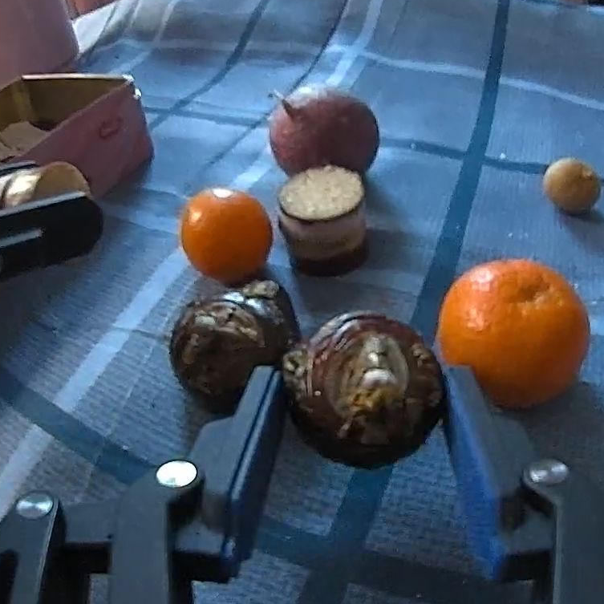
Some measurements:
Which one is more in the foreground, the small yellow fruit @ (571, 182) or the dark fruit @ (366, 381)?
the dark fruit
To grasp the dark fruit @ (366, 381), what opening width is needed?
3.6 centimeters
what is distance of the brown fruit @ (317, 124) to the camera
20.5 centimeters
